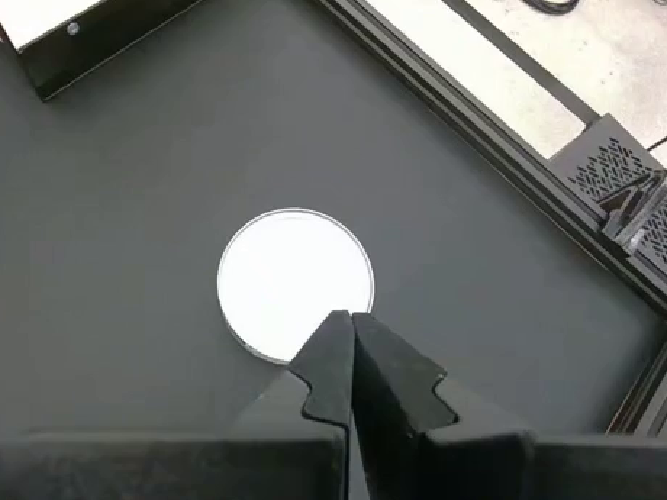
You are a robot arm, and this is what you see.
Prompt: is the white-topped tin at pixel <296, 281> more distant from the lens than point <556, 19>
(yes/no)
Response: no

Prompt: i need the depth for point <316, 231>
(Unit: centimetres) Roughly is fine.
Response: 27 centimetres

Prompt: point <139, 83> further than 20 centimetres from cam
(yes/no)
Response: yes

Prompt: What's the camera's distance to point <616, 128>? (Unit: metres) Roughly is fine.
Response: 0.76 metres

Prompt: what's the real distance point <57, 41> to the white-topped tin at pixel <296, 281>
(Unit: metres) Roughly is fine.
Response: 0.20 metres

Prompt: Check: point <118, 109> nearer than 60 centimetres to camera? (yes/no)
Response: yes

